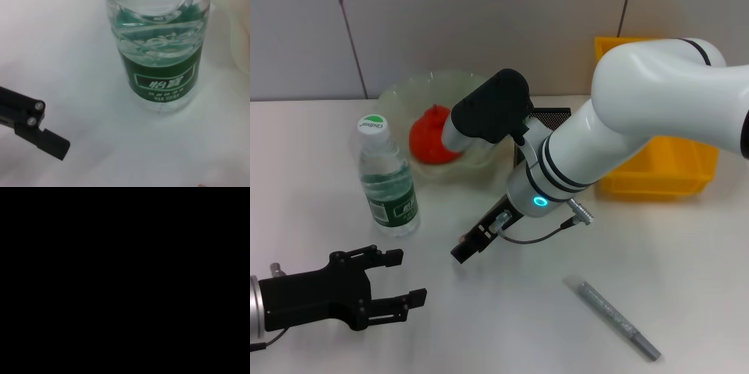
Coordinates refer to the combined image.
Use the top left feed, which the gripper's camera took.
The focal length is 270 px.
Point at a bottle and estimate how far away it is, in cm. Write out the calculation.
Pixel: (157, 52)
Endpoints: (114, 39), (204, 39)
Size in the image = 204 - 114 = 90 px
Real size ≈ 5.5 cm
Depth = focal length × real size / size in the image = 270 × 5.5 / 90 = 16.5 cm
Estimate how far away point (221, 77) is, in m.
0.249
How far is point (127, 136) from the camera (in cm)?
22.9
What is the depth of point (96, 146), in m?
0.228
